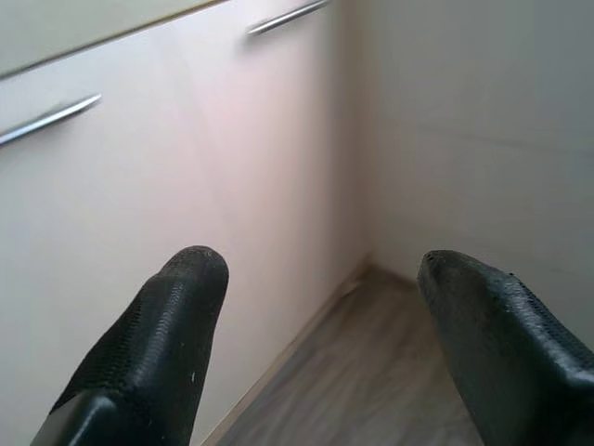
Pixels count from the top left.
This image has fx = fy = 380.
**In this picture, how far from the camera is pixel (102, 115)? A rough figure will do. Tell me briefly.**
Maybe 41 cm.

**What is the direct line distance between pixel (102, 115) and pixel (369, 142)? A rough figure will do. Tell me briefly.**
They're about 58 cm apart.

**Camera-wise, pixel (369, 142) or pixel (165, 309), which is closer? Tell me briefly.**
Pixel (165, 309).

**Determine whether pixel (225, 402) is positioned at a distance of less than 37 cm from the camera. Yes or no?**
No

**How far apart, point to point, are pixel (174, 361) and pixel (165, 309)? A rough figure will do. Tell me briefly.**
It's about 1 cm.

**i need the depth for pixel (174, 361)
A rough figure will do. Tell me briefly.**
6 cm from the camera.

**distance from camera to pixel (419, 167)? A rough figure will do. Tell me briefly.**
It's roughly 81 cm from the lens.

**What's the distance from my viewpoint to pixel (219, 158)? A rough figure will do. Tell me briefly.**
It's roughly 56 cm from the lens.

